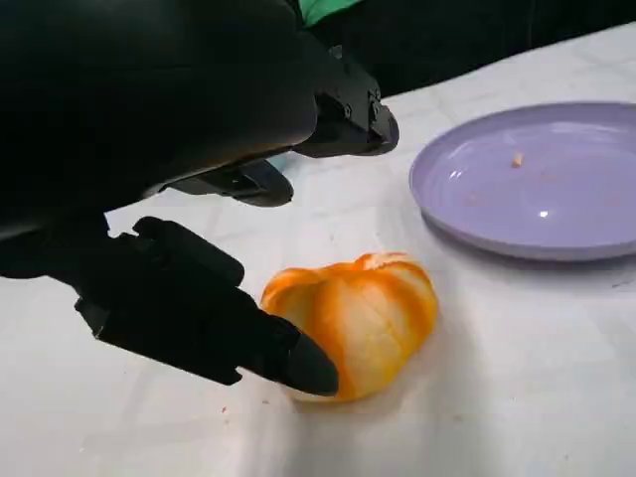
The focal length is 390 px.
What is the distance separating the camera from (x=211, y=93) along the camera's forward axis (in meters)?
0.068

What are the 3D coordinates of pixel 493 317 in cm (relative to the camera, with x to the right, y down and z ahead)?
(9.6, 4.4, 21.9)

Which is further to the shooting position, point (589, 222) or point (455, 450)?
point (589, 222)

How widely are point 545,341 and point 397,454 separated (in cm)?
9.5

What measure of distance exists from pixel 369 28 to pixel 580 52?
42.0 centimetres

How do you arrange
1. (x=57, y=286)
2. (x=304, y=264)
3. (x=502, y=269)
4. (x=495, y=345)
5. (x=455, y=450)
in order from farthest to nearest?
(x=57, y=286) → (x=304, y=264) → (x=502, y=269) → (x=495, y=345) → (x=455, y=450)

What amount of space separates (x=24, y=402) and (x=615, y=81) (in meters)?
0.596

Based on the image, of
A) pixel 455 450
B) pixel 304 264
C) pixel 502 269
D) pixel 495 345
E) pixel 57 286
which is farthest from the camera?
pixel 57 286

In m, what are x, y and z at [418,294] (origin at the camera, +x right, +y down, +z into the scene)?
(0.047, 0.027, 0.194)

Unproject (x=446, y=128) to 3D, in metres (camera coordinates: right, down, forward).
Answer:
(0.134, -0.122, 0.424)

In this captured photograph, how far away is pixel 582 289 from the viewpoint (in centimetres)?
21.6

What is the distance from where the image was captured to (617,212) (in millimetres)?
250

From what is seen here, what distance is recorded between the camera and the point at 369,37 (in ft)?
2.592

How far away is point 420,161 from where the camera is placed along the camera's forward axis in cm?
32.6

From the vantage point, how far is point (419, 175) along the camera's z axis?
31.7 cm

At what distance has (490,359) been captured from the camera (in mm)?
200

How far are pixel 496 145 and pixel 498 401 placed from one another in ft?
0.794

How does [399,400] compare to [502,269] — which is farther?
[502,269]

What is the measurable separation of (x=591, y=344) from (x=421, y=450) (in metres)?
0.099

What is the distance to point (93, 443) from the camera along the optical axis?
0.741ft

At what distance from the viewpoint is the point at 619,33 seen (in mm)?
504

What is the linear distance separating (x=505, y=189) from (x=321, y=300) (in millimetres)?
199

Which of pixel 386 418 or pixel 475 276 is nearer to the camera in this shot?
pixel 386 418
